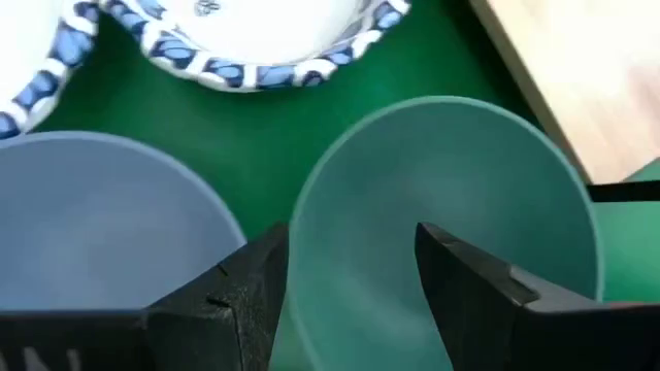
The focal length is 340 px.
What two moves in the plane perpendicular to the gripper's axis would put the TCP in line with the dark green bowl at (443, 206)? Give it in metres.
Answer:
0.058 m to the right / 0.026 m down
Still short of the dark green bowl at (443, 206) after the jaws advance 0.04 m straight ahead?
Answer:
yep
